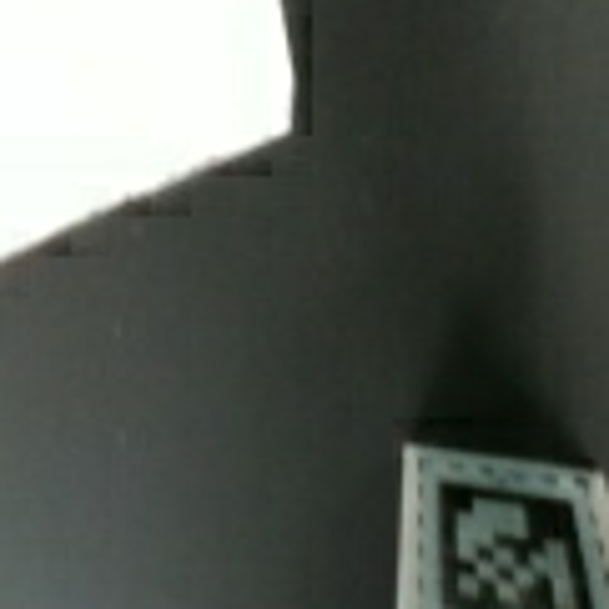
What's the camera depth reading for the point at (188, 561) (m)?
=> I'd estimate 0.130 m.
How far is it from the point at (57, 349) over to the point at (259, 465) (m)?
=> ~0.032 m
Which is at less depth: the point at (525, 536) or the point at (113, 576)?
=> That would be the point at (525, 536).
